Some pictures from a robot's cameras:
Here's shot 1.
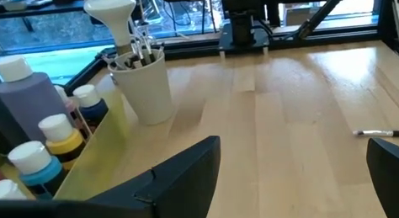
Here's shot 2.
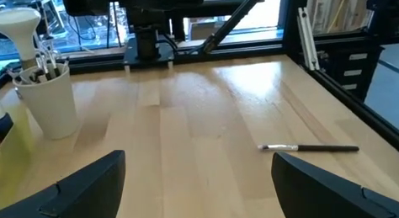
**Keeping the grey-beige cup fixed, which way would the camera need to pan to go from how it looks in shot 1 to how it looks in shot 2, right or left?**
right

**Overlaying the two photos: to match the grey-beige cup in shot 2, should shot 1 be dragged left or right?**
left

